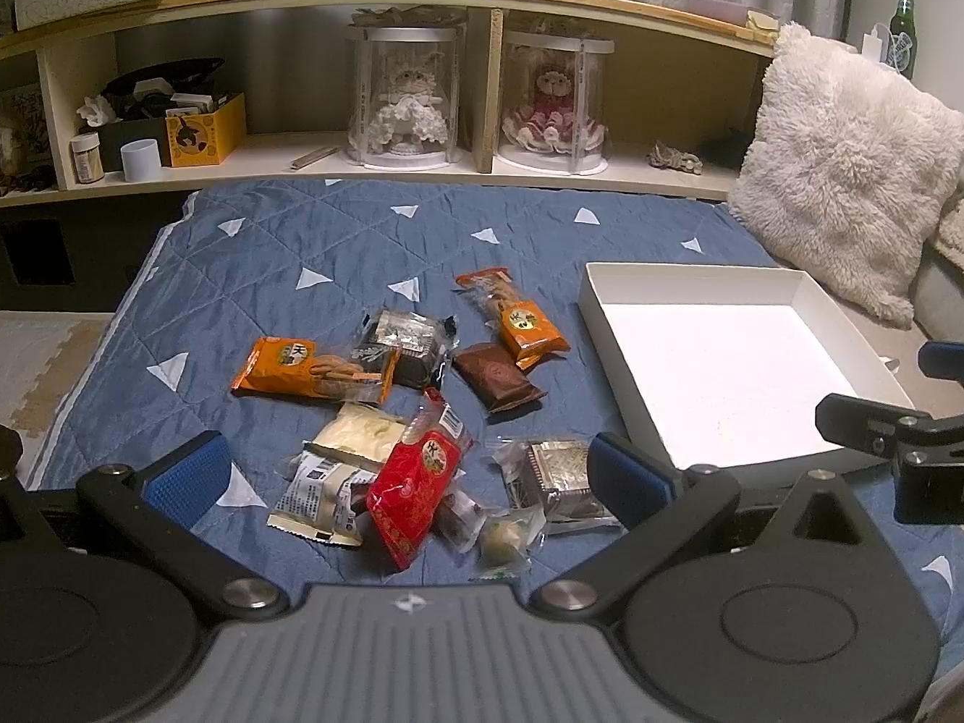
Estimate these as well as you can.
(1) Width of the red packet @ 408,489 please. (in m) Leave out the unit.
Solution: 0.043
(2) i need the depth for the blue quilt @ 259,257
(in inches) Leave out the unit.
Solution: 23.1
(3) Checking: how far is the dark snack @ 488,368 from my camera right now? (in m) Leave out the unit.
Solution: 0.468
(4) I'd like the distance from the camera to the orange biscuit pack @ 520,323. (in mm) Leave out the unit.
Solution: 498
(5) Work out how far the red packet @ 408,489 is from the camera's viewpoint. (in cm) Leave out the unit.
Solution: 31.6
